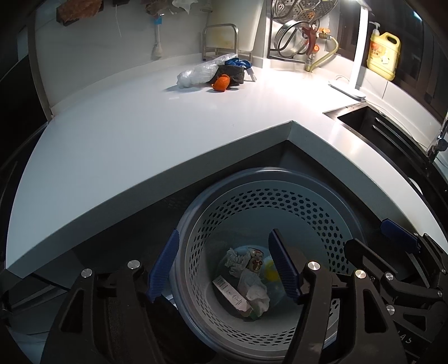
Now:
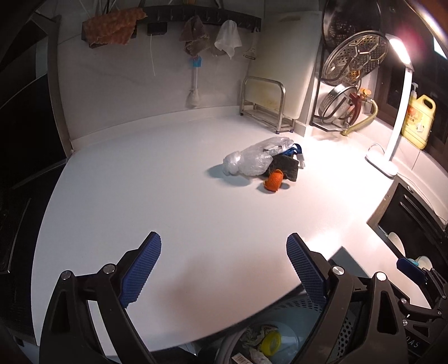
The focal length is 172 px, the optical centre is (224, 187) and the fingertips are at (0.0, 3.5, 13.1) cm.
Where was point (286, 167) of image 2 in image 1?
[232, 74]
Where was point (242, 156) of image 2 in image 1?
[192, 70]
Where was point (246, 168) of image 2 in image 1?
[195, 76]
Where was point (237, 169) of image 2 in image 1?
[189, 81]
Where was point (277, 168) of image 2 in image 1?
[223, 73]
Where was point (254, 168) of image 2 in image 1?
[202, 75]
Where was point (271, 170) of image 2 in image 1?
[219, 76]
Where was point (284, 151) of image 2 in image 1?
[228, 60]
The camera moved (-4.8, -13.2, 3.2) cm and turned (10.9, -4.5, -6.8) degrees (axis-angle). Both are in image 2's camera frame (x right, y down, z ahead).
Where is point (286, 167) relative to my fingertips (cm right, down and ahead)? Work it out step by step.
Same point in image 1: (232, 74)
Lens distortion: too large to triangulate
Depth by eye ~ 30.1 cm
Right of the camera ~ 11.4 cm
Down from the camera ~ -3.7 cm
Offset = (right, down, depth) - fingertips = (11.4, -3.7, 30.1) - (0.0, 3.5, 13.1) = (11.4, -7.2, 17.0) cm
Is that point where the fingertips would close? no
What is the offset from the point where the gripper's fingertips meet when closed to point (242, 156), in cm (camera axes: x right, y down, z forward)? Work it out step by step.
Same point in image 1: (192, 70)
Lens distortion: too large to triangulate
Depth by eye ~ 30.6 cm
Right of the camera = (x - centre x) * depth / focal length = (242 - 224) * 30.6 / 172 = 3.2 cm
Down from the camera = (y - centre y) * depth / focal length = (156 - 187) * 30.6 / 172 = -5.5 cm
Offset = (right, down, depth) - fingertips = (3.2, -5.5, 30.6) - (0.0, 3.5, 13.1) = (3.2, -9.0, 17.5) cm
Is that point where the fingertips would close? no
